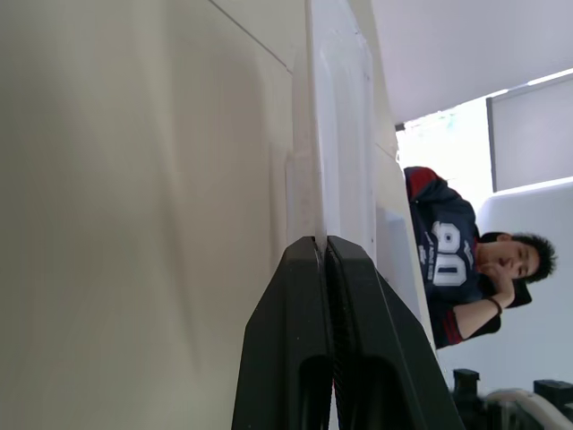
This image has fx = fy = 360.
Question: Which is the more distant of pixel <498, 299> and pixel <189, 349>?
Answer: pixel <498, 299>

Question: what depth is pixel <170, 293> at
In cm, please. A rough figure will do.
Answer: 15cm

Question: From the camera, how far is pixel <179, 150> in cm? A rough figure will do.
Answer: 17cm

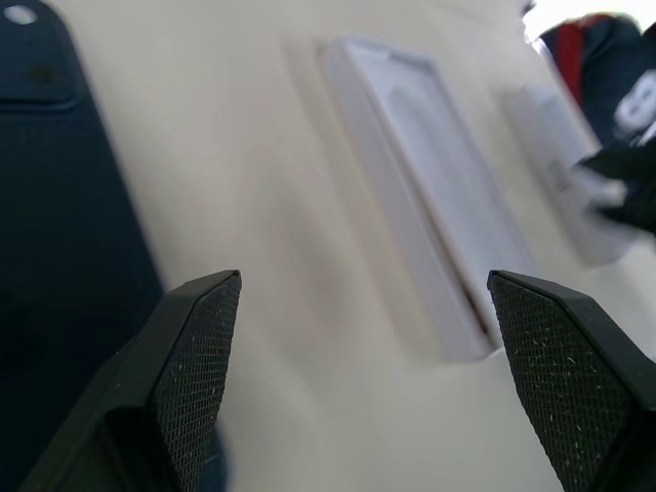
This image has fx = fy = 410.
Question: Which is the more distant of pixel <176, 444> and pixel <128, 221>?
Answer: pixel <128, 221>

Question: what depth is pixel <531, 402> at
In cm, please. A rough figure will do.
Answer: 8cm

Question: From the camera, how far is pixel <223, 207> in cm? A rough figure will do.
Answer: 15cm

